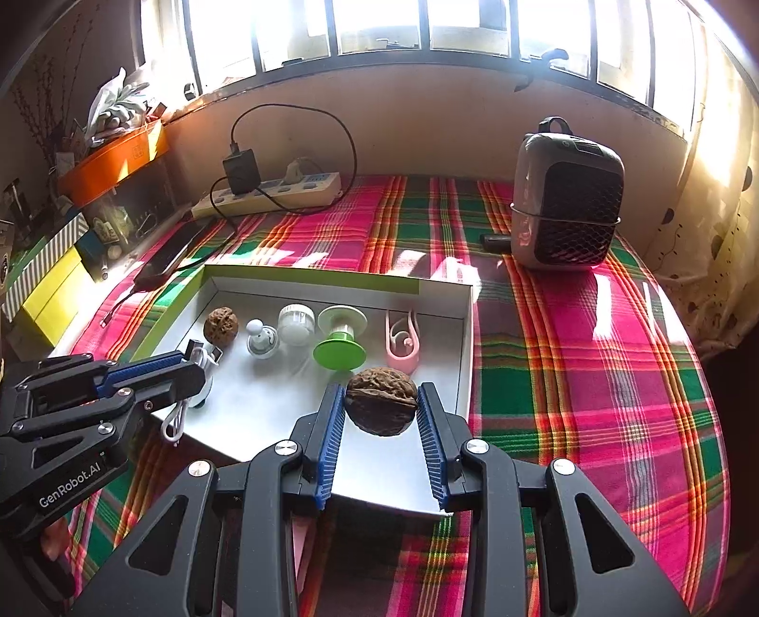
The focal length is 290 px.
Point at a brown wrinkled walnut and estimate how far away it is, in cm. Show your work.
Position in the image: (380, 397)
Opposite edges: (345, 401), (416, 401)
Size in the image = 416 − 345 = 71 px
Physical size ≈ 2.8 cm
Depth = focal length × physical size ÷ size in the image = 290 × 2.8 ÷ 71 = 11.4 cm
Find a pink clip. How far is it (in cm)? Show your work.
Position in the image: (402, 339)
Opposite edges: (385, 343), (419, 343)
Size in the image = 419 − 385 = 34 px
Physical size ≈ 2.2 cm
Depth = focal length × physical size ÷ size in the image = 290 × 2.2 ÷ 34 = 18.8 cm
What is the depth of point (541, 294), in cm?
23.3
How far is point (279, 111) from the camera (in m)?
0.385
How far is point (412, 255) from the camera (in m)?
0.275
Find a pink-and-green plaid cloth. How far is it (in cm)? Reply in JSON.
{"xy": [588, 371], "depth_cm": 17.4}
